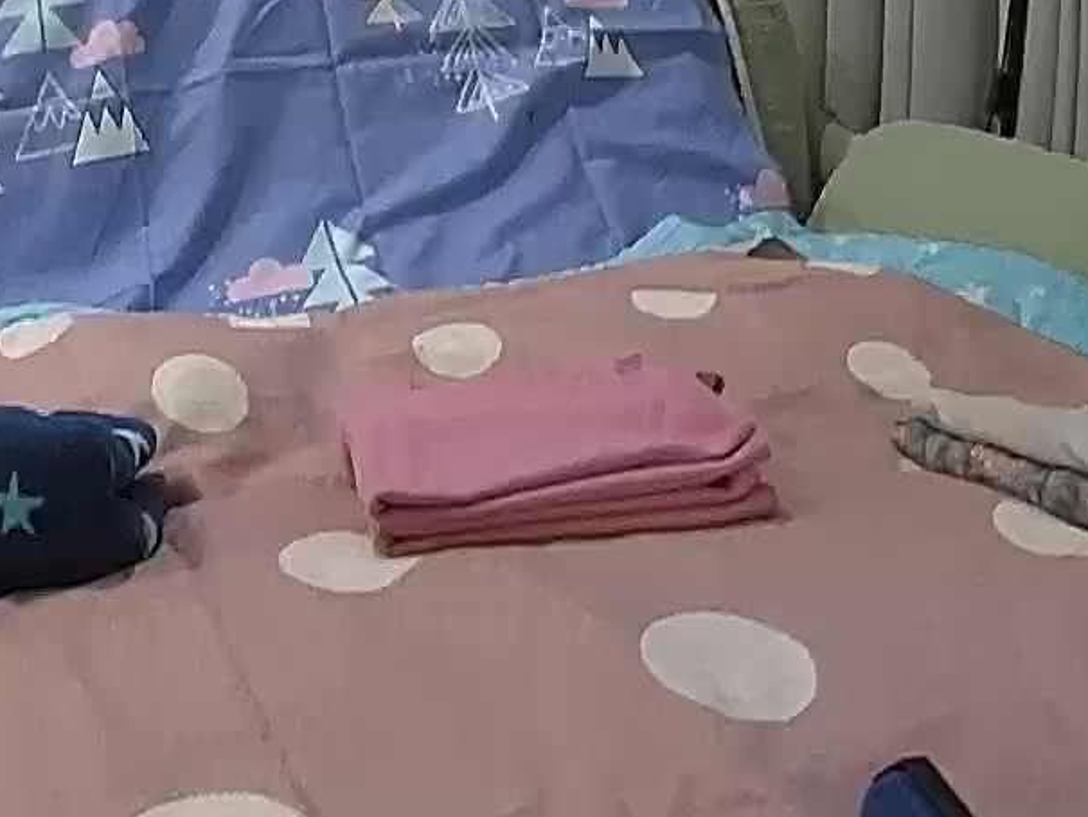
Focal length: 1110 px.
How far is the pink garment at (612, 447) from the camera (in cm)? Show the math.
Physical size: about 19.7 cm
Edge pixels: (355, 476), (759, 432)
Size in pixels = sqrt((759 - 355)^2 + (476 - 432)^2) = 406 px
Distance from the camera = focal length * physical size / size in pixels = 1110 * 19.7 / 406 = 53.9 cm
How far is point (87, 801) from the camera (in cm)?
35.3
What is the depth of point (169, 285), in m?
1.097
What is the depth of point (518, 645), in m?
0.420
